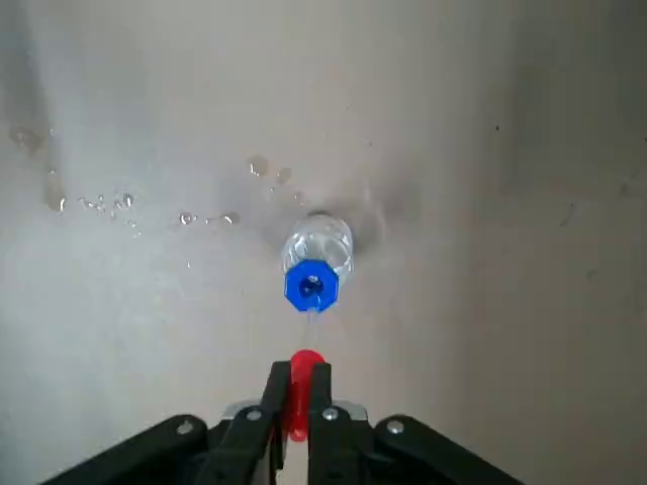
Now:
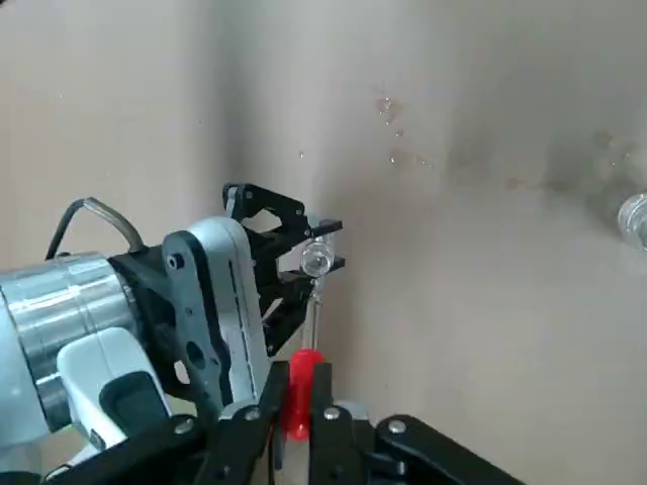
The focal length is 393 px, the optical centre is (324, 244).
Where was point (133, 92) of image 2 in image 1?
out of view
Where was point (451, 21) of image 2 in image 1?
[71, 30]
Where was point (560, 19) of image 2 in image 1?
[188, 35]
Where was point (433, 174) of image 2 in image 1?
[101, 215]
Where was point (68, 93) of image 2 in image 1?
out of view
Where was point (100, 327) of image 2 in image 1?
out of view
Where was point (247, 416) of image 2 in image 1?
on the gripper
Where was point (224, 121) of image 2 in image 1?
out of view
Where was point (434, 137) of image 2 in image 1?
[90, 172]
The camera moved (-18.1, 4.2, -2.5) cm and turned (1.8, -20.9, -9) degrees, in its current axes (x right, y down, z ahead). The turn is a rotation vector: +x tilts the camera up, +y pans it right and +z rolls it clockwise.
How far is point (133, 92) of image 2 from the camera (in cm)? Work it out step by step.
Same point in image 1: out of view, so can't triangulate
Depth by eye ≈ 61.5 cm
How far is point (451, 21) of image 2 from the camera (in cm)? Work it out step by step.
Same point in image 1: (71, 30)
Lens distortion: small
With the camera's turn undone = (71, 30) rotated by (-1.8, 20.9, 9) degrees = (272, 51)
Parallax in x = 272 - 451 = -179 px
Pixels from centre = 272 - 324 = -52 px
Depth = (focal length × move right - pixels from centre × move ahead) / parallax = (393 × (-18.1) - (-52) × (-2.5)) / (-179) = (-7113.3 - 130) / (-179) = -7243.3 / (-179) = 40.5 cm
